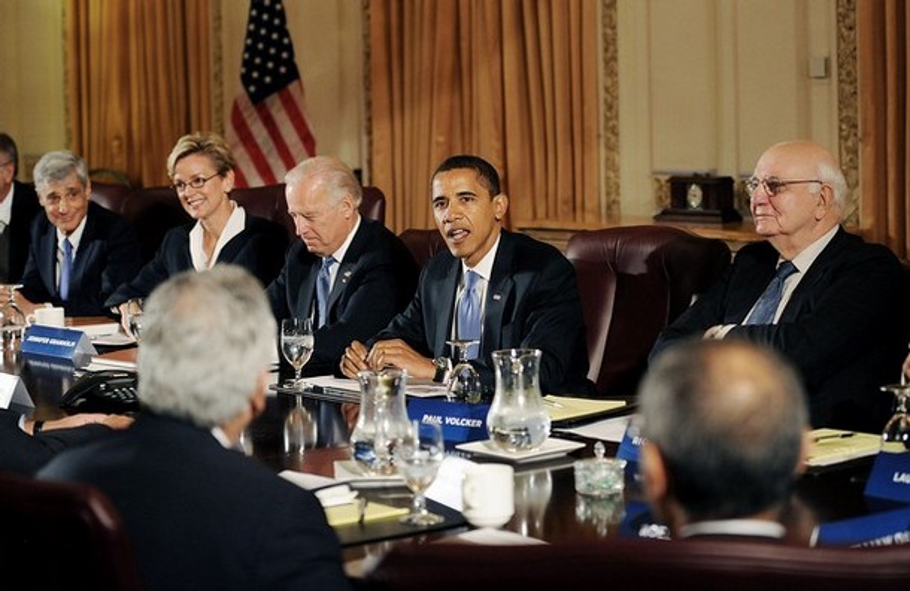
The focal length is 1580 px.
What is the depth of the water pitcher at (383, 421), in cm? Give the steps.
Edges: (390, 369), (376, 474)
True span ≈ 18.5 cm
Span in the image = √((390 − 376)² + (474 − 369)²) = 106 px
Depth = focal length × true span / span in the image = 1580 × 18.5 / 106 = 275.8 cm
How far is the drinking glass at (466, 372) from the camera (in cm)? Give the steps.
Edges: (464, 341), (464, 402)
True span ≈ 13.9 cm
Span in the image = 402 − 341 = 61 px
Depth = focal length × true span / span in the image = 1580 × 13.9 / 61 = 360.0 cm
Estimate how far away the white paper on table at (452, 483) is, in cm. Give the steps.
Edges: (462, 457), (442, 504)
True span ≈ 8.8 cm
Span in the image = √((462 − 442)² + (504 − 457)²) = 51 px
Depth = focal length × true span / span in the image = 1580 × 8.8 / 51 = 272.6 cm
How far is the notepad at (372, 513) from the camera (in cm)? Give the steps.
Edges: (328, 521), (408, 508)
True span ≈ 13.3 cm
Span in the image = √((408 − 328)² + (521 − 508)²) = 81 px
Depth = focal length × true span / span in the image = 1580 × 13.3 / 81 = 259.4 cm
